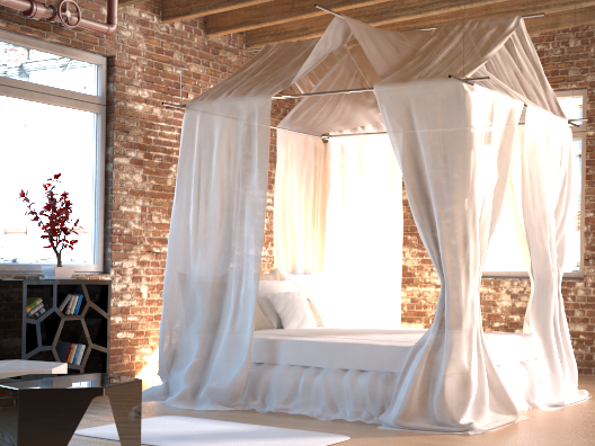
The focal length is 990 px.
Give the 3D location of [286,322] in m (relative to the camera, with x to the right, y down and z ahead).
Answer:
(-0.07, 0.74, 7.40)

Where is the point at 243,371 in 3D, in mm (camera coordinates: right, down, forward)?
(-347, 984, 6617)

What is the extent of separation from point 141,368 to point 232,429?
3.00 meters

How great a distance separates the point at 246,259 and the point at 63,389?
2979 mm

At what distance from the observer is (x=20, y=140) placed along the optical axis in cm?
781

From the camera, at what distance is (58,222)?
7.77m

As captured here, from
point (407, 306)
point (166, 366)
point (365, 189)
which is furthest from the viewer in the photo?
point (407, 306)

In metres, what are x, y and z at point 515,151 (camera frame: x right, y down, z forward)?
(1.68, -0.56, 7.60)

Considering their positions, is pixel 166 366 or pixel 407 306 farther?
pixel 407 306

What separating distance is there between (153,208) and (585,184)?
12.9 feet

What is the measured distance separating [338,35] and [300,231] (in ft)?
6.59

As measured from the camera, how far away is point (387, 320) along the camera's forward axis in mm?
8292

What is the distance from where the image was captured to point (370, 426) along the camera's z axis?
5.99 meters

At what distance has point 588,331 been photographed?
29.4ft

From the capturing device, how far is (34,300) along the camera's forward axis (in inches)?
293

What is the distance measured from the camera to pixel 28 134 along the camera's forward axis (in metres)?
7.86

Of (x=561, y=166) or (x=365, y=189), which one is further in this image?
(x=365, y=189)

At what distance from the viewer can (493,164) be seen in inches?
243

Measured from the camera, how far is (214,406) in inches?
262

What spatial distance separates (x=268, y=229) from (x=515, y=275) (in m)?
2.52

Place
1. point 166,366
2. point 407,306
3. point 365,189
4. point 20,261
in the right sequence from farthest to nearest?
point 407,306, point 365,189, point 20,261, point 166,366

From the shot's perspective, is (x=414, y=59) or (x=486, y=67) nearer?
(x=414, y=59)

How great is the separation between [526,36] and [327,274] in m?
2.91
